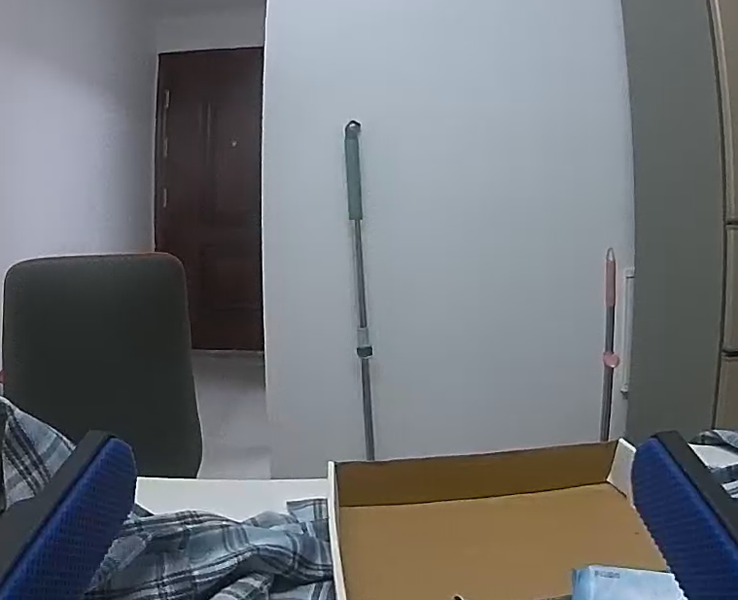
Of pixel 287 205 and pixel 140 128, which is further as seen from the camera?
pixel 140 128

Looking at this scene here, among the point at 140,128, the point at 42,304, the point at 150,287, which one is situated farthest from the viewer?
the point at 140,128

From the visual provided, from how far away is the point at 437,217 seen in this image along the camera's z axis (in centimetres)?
146.7

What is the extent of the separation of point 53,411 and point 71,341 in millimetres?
141

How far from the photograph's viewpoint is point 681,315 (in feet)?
3.937

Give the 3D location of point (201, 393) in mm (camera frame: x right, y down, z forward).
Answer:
(-972, 550, 3368)

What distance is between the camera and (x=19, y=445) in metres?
0.273

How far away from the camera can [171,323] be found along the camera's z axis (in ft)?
3.500

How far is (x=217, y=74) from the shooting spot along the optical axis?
12.894 feet

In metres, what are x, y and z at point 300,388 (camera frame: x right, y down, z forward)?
(-0.174, 0.227, 1.514)

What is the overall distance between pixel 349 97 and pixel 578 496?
120.6 centimetres

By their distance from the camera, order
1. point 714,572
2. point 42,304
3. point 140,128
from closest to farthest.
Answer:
point 714,572, point 42,304, point 140,128

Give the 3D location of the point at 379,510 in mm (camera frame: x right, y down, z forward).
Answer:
(8, 162, 441)

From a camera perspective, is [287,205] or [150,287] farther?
[287,205]

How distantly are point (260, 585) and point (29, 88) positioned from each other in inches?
107.78

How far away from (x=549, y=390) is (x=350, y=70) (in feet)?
3.200

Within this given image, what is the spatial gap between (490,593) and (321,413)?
1212 millimetres

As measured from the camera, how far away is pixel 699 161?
1.072 meters

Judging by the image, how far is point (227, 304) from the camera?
161.83 inches

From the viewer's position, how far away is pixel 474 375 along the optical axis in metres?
1.515

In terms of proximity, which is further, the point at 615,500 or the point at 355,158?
the point at 355,158

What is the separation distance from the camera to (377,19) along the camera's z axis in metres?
1.405

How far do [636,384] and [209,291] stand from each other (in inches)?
127.15
